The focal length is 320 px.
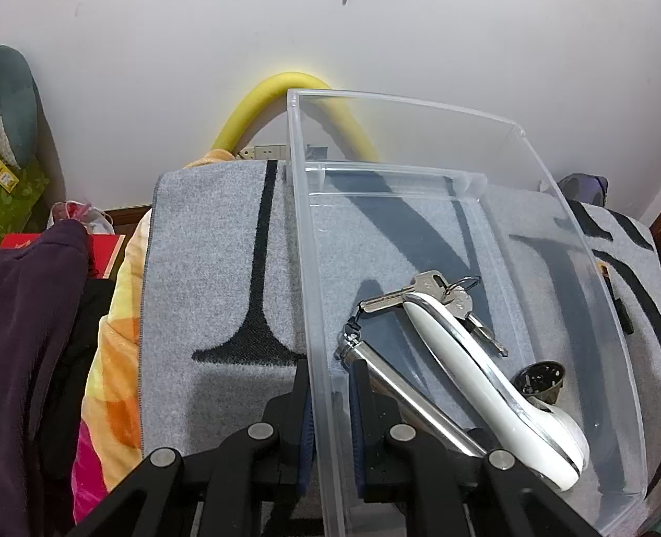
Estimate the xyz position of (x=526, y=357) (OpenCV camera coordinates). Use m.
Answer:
(0.130, 0.057, 0.179)

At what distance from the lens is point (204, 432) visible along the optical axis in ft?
0.453

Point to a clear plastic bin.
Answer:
(441, 109)

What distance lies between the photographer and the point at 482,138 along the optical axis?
197 mm

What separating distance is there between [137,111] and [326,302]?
1032mm

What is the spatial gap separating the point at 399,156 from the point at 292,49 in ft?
2.566

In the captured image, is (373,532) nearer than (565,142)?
Yes

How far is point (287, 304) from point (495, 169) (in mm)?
183

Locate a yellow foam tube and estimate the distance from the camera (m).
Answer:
(279,93), 0.824 m

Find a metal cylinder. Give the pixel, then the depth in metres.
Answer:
(404, 391), 0.142 metres

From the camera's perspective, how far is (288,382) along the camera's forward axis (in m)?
0.157

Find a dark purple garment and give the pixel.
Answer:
[8, 349]

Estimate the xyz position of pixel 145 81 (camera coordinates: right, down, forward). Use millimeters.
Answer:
(-562, -580, 739)

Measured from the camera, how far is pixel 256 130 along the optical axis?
37.38 inches

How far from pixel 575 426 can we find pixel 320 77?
3.211 ft

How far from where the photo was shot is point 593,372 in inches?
5.03

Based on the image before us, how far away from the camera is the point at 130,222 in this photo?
1176 mm

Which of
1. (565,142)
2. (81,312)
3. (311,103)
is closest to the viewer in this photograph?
(311,103)

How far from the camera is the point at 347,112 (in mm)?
176

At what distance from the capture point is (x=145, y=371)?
155 millimetres

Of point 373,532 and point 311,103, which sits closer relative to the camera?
point 373,532
